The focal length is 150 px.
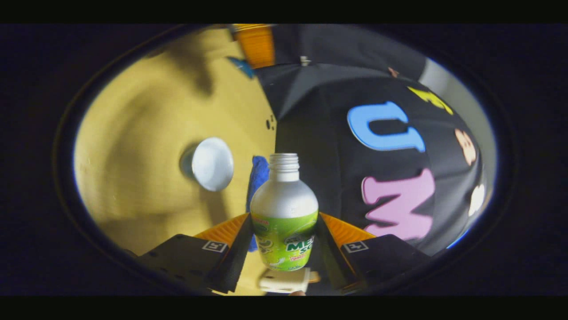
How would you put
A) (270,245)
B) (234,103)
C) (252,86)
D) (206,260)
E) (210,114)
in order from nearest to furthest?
(206,260)
(270,245)
(210,114)
(234,103)
(252,86)

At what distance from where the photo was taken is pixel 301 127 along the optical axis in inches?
20.27

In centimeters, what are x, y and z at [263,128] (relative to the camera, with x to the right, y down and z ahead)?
(-6.7, -12.5, 42.2)

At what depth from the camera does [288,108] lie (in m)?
0.522

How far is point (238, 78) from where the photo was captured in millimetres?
285

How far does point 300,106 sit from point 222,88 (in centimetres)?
34.2

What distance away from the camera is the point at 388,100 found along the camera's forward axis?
1.220 ft

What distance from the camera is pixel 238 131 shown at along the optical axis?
28.1 centimetres

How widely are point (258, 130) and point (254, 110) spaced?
68mm

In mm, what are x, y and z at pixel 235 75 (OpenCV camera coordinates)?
(-123, -248, 272)

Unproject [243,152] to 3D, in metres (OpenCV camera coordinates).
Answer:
(-0.090, -0.028, 0.299)

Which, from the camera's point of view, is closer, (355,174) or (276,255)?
(276,255)

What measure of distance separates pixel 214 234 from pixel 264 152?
335 millimetres

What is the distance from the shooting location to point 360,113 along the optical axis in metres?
0.419

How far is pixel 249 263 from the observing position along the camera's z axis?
0.261 metres

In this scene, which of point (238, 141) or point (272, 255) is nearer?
point (272, 255)

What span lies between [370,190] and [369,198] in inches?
1.11

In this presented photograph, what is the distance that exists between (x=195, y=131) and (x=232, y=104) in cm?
13.9

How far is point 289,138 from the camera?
1.731ft

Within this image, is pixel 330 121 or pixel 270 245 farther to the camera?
pixel 330 121

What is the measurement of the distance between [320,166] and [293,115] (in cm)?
25.0

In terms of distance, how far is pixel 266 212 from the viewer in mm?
112

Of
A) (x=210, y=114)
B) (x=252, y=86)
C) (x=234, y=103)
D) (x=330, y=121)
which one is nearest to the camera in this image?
(x=210, y=114)
